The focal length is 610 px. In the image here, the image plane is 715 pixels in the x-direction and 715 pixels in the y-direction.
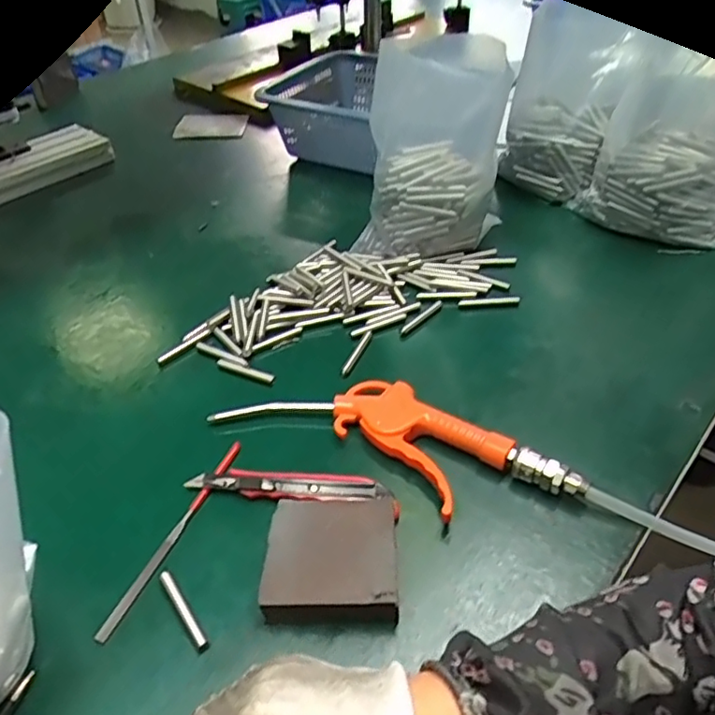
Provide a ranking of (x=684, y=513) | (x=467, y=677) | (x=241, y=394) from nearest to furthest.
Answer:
(x=467, y=677) → (x=241, y=394) → (x=684, y=513)

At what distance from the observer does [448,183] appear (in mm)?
603

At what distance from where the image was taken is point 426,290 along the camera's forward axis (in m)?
0.626

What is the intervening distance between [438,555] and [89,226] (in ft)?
2.138

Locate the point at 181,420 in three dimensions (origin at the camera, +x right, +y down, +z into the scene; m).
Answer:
(-0.143, 0.051, 0.492)

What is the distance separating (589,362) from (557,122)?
0.352m

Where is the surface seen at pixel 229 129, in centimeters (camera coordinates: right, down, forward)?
(-21.0, -37.5, 99.9)

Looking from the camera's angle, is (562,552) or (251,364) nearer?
(562,552)

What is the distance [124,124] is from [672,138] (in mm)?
848

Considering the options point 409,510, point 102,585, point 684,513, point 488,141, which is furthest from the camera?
point 684,513

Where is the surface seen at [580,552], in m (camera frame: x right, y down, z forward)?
(0.145, 0.127, 0.393)

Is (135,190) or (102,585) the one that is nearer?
(102,585)

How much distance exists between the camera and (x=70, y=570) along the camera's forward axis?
0.392 meters

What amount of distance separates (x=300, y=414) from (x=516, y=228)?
450 millimetres

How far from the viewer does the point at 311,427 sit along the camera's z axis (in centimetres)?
49.0

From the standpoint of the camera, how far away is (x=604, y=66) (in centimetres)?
68.0

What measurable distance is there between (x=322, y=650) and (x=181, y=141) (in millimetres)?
868

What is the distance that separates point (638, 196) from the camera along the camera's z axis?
646 mm

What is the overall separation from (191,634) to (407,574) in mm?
136

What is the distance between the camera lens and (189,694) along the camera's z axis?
33.7 centimetres

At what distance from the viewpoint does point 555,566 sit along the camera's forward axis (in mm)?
387

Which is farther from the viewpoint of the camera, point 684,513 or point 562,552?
point 684,513

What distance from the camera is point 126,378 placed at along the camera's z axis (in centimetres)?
54.9
